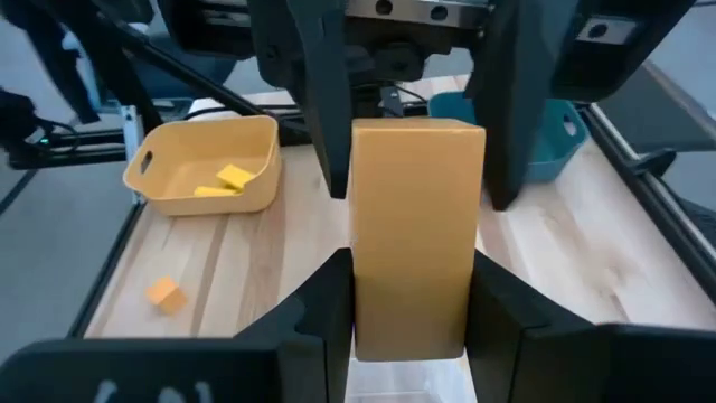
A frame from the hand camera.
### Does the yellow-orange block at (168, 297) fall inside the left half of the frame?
Yes.

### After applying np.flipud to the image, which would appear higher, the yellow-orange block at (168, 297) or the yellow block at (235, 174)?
The yellow-orange block.

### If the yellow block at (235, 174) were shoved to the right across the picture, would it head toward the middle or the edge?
The middle.

